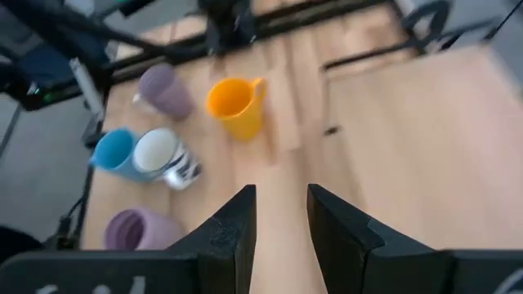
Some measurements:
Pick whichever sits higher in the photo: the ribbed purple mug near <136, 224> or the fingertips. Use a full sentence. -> In the photo, the fingertips appear higher than the ribbed purple mug near <136, 224>.
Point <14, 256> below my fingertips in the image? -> Yes.
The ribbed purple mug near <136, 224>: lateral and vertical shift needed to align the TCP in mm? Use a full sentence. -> For the TCP to aim directly at the ribbed purple mug near <136, 224>, the required in-plane correction is 219 millimetres to the left and 223 millimetres down.
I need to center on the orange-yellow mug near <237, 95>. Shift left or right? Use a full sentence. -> To grasp the orange-yellow mug near <237, 95>, the jaws have to slide left.
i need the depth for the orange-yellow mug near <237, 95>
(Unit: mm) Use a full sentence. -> From the lens, the orange-yellow mug near <237, 95> is about 511 millimetres away.
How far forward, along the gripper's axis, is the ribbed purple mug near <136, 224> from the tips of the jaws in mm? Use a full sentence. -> Depth-wise, along the approach, the ribbed purple mug near <136, 224> lies in front of the fingers by 278 millimetres.
